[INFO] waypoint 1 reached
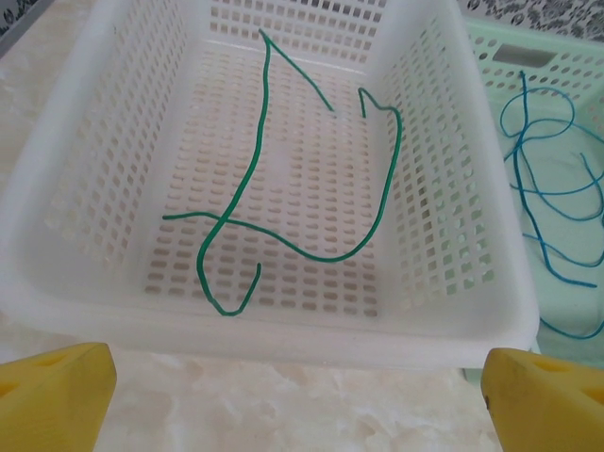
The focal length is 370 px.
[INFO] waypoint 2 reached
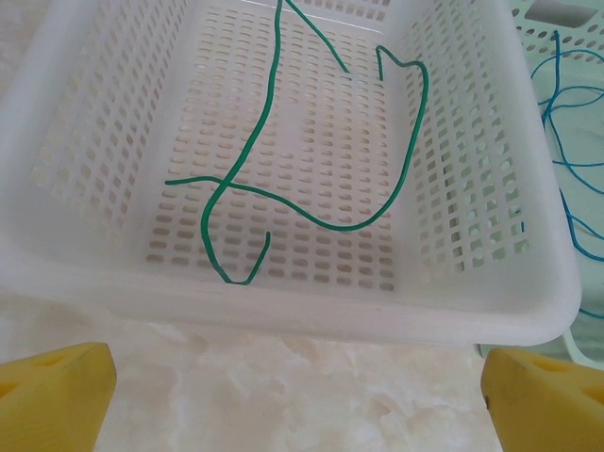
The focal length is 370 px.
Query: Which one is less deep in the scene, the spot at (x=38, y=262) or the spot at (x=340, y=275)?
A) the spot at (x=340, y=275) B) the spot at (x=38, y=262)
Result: B) the spot at (x=38, y=262)
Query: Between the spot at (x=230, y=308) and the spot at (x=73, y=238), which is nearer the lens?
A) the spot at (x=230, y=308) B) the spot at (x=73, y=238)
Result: A) the spot at (x=230, y=308)
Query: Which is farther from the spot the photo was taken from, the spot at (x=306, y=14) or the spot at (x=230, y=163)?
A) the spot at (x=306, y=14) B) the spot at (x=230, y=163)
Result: A) the spot at (x=306, y=14)
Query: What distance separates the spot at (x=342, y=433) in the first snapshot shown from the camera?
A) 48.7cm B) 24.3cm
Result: B) 24.3cm
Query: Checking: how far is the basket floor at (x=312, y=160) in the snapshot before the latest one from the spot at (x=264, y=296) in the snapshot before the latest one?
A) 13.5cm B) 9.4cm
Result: A) 13.5cm
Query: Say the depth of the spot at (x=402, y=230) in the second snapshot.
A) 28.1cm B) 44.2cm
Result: A) 28.1cm
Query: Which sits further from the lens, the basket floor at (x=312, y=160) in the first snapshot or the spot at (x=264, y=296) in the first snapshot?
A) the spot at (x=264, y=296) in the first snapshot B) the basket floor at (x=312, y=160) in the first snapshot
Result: B) the basket floor at (x=312, y=160) in the first snapshot
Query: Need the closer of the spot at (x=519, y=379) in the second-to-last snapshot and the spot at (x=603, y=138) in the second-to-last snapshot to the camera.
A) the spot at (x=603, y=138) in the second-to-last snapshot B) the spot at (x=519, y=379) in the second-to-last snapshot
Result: B) the spot at (x=519, y=379) in the second-to-last snapshot
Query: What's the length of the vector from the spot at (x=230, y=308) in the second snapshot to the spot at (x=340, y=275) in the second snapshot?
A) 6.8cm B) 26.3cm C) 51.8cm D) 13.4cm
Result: D) 13.4cm
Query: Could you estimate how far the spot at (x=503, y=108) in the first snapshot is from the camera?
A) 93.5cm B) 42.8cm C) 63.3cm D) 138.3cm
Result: B) 42.8cm
